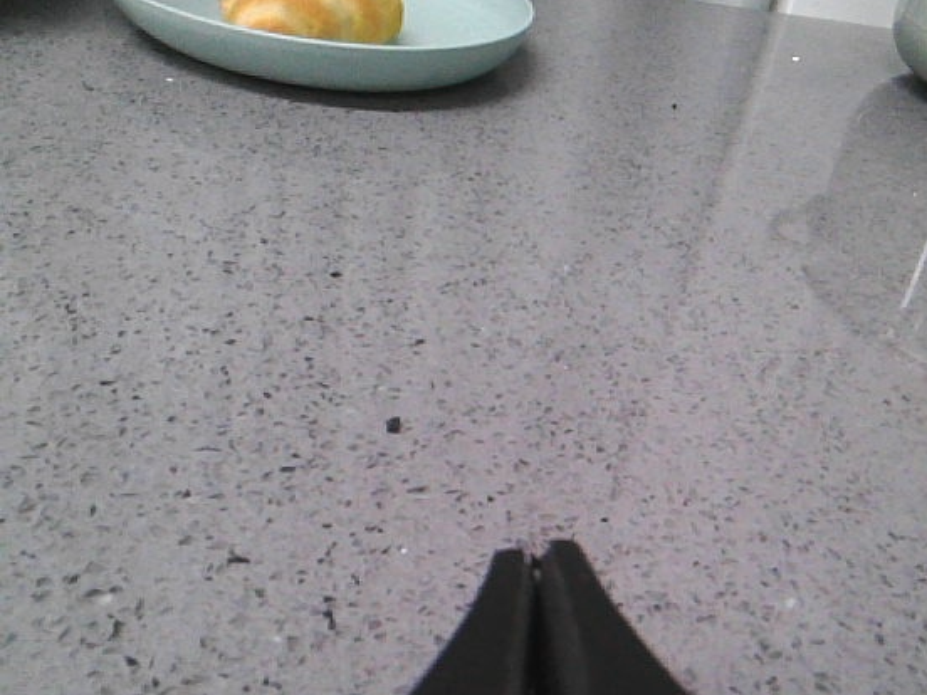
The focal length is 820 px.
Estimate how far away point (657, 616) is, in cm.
16.6
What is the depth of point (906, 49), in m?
0.513
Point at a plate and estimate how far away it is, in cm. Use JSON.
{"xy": [430, 47], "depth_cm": 35.1}
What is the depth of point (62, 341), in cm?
20.0
